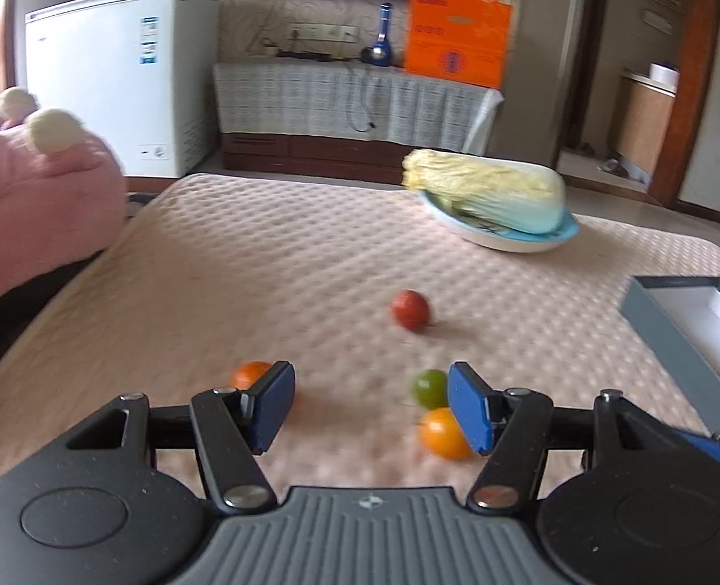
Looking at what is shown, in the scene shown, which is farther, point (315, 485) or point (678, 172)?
point (678, 172)

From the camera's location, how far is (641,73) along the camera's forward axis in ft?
8.750

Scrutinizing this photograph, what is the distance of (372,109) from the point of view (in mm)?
1650

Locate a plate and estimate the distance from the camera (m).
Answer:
(515, 240), 0.432 m

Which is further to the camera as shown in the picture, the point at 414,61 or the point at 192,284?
the point at 414,61

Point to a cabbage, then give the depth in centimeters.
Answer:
(492, 192), 46.3 centimeters

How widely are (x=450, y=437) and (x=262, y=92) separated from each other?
175.5cm

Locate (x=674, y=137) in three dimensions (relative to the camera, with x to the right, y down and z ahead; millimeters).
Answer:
(2057, -992, 2056)

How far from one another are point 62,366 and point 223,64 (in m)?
1.705

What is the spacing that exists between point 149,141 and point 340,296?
1.604 meters

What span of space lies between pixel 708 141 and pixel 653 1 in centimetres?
158.7

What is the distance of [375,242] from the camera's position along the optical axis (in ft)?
1.476

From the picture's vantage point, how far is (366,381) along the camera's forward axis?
288mm

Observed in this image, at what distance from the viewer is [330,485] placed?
218 mm

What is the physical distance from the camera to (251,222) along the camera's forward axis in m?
0.460

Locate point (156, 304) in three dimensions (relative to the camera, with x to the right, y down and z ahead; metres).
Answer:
(-0.172, 0.012, 0.328)

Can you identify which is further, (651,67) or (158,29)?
(651,67)

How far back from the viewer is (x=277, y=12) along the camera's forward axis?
1760 millimetres

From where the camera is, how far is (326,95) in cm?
163.0
